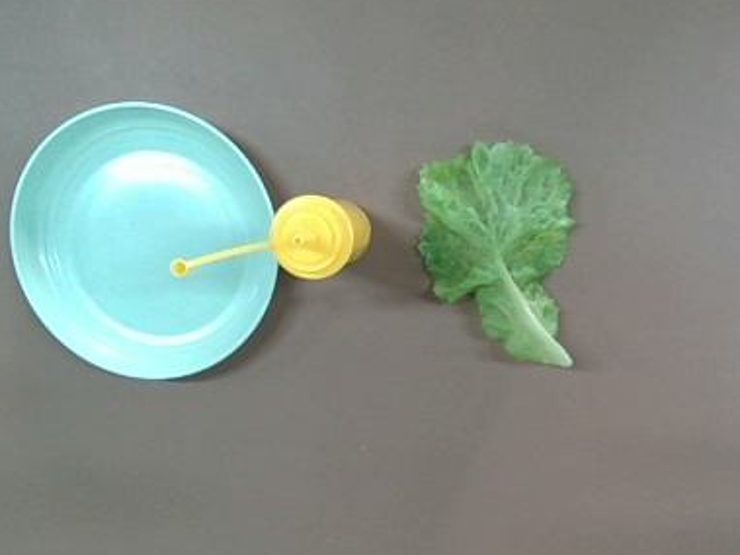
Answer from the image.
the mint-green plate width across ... 7.0 inches.
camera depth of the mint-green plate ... 22.0 inches.
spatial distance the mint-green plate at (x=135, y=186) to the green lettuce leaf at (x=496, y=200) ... 10.5 inches.
